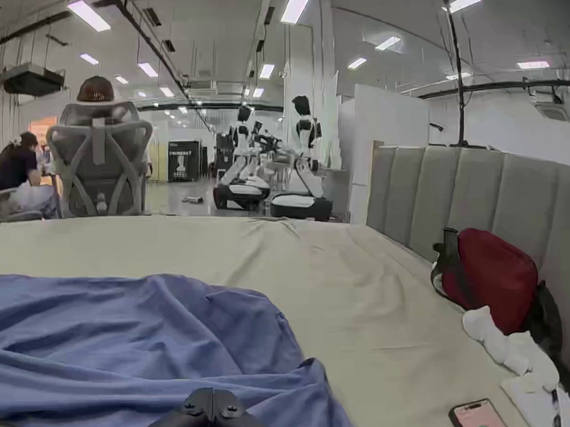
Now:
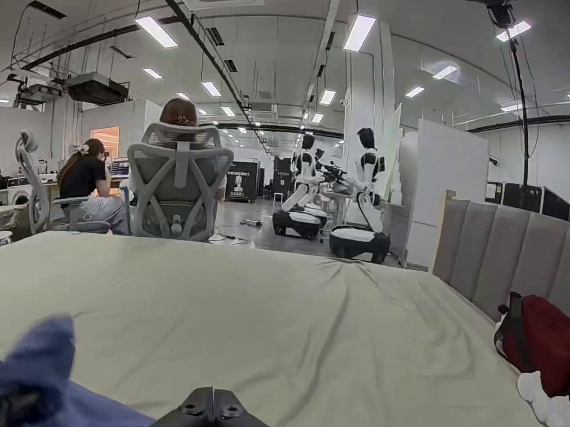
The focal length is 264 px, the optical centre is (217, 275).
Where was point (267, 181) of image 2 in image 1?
[211, 159]
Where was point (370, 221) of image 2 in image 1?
[310, 187]
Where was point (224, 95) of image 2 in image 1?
[162, 76]
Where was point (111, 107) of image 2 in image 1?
[48, 98]
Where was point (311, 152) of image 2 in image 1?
[248, 124]
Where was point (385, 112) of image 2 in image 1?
[324, 82]
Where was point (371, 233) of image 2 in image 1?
[311, 198]
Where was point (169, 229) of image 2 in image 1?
[94, 208]
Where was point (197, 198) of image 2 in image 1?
[119, 174]
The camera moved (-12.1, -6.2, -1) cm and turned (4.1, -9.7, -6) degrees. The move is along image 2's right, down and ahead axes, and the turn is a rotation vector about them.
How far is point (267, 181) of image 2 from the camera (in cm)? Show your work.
Match in image 1: (211, 159)
Lens distortion: too large to triangulate
Depth by eye ≈ 719.9 cm
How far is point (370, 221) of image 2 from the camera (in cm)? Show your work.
Match in image 1: (310, 187)
Lens distortion: too large to triangulate
Depth by eye ≈ 266.8 cm
